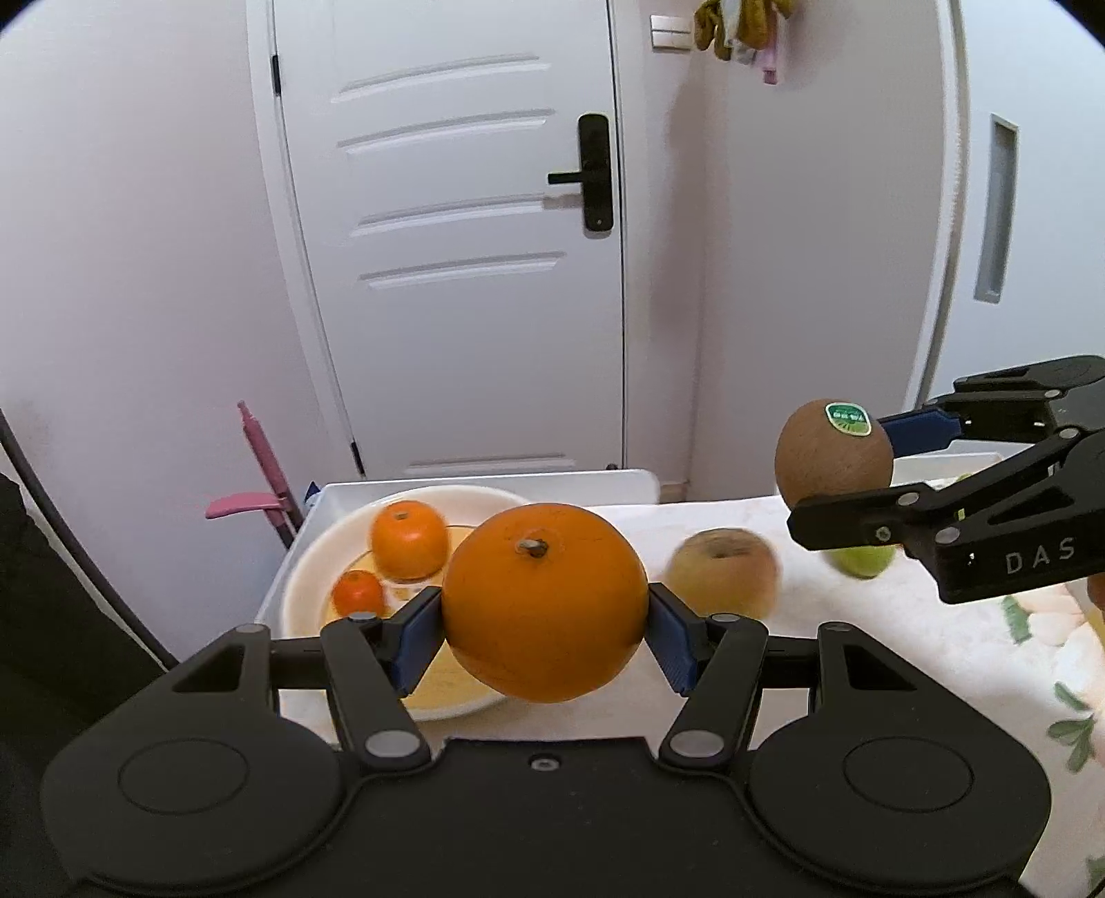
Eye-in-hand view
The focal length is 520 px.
### After rotating the picture half a turn, is the large orange seen at 546,590 on the left or right of the brown kiwi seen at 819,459?
right

### Asked which side of the large orange seen at 546,590 the brown kiwi is on, which answer would be the truth, right or left?
right

